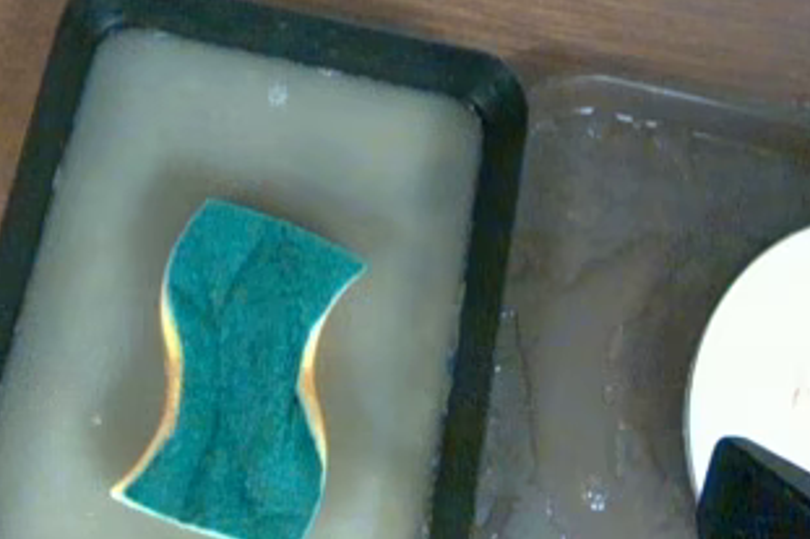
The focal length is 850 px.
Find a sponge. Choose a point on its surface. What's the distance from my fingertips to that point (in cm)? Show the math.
Where the fingertips would meet: pixel (283, 491), depth ≈ 9.5 cm
Sponge: pixel (222, 477), depth ≈ 29.2 cm
Ahead = object depth - fingertip depth = 29.2 - 9.5 = 19.7 cm
Right of the fingertips ≈ -2.3 cm
Down from the fingertips ≈ 6.5 cm
Straight-line distance = sqrt(ahead^2 + right^2 + down^2) = sqrt(19.7^2 + (-2.3)^2 + 6.5^2) = 20.9 cm
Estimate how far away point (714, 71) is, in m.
0.397
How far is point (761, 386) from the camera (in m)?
0.352
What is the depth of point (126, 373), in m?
0.332
